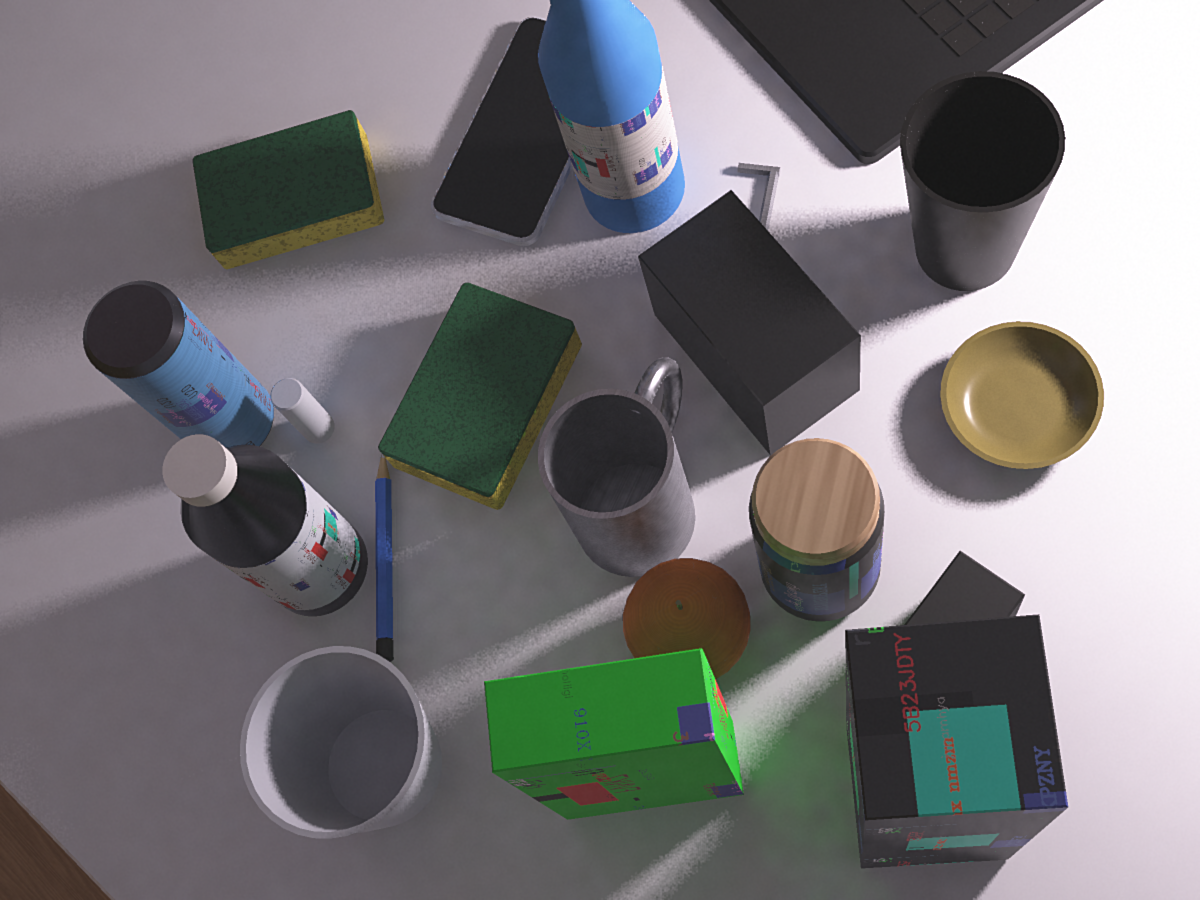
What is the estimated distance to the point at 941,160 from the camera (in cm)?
80.3

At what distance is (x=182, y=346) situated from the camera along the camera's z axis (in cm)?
74.9

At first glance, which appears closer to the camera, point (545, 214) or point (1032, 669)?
point (1032, 669)

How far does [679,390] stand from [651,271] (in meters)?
0.06

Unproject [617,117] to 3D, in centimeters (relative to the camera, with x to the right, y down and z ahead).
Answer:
(0.9, -16.7, 76.1)

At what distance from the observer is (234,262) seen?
90.0cm

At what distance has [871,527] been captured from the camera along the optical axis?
67.5 centimetres

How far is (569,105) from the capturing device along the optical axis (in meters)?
0.76

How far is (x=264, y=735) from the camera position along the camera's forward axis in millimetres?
734

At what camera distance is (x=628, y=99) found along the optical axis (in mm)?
750

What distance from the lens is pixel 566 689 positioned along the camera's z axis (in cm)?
61.1

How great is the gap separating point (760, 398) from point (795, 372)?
0.072ft

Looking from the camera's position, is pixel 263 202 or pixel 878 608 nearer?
pixel 878 608

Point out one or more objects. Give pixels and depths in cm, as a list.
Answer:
- box [615, 735]: 60.2 cm
- can [175, 366]: 75.2 cm

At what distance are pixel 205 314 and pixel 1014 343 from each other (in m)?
0.47

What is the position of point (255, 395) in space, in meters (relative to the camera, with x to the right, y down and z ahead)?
(-0.191, -0.030, 0.839)

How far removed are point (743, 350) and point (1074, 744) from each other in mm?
252
